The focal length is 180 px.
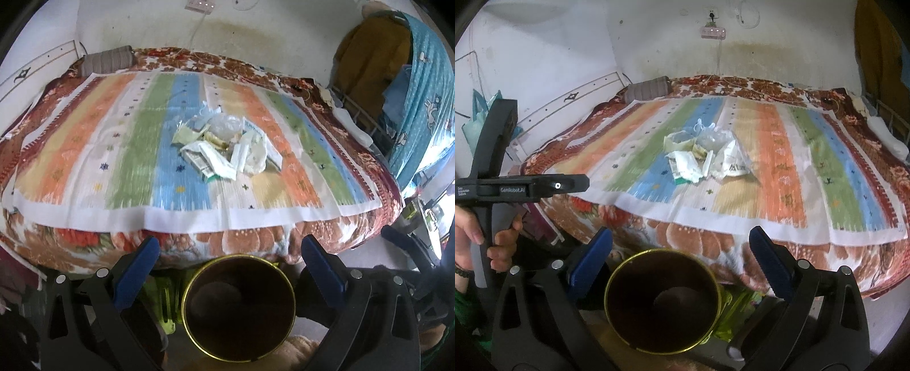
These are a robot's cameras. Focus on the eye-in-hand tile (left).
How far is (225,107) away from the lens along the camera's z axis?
0.631 metres

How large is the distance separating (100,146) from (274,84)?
1.097 meters

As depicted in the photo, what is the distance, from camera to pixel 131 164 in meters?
0.350

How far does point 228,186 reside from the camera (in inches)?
15.17

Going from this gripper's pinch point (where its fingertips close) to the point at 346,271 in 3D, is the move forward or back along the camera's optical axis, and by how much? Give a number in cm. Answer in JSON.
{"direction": "back", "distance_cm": 6.4}

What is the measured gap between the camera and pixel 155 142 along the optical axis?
1.366 feet

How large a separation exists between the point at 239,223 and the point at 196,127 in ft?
0.815

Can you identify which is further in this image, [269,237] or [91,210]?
[269,237]

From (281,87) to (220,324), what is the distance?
131.4 cm

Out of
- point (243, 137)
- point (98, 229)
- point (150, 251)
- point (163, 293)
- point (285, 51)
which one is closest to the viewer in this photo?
point (150, 251)

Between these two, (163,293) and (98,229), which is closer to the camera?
(98,229)

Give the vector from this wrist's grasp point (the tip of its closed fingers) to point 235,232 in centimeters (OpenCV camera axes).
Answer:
(1.1, 4.9, 20.5)

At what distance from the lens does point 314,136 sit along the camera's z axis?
0.713m

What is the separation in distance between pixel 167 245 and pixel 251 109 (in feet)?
2.013

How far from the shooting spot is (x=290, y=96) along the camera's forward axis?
39.85 inches

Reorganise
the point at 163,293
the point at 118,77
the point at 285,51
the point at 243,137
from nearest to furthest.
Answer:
the point at 243,137
the point at 163,293
the point at 118,77
the point at 285,51

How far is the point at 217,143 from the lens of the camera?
0.436m

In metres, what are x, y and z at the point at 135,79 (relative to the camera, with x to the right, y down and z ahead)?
(-0.463, -0.530, 0.636)

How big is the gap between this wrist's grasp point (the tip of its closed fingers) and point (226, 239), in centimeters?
21.0

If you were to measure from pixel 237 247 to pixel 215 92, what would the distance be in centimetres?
66.2

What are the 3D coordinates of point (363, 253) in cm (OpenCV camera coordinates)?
(115.1, 55.1, 111.2)

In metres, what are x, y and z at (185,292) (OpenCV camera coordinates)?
(-0.083, 0.188, 0.272)

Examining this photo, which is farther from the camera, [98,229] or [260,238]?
[260,238]

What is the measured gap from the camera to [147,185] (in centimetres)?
32.9

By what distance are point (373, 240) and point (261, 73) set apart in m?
1.793

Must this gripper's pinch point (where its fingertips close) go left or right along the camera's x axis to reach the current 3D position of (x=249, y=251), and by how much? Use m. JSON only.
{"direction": "right", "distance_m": 0.043}

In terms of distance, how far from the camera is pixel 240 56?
1.002m
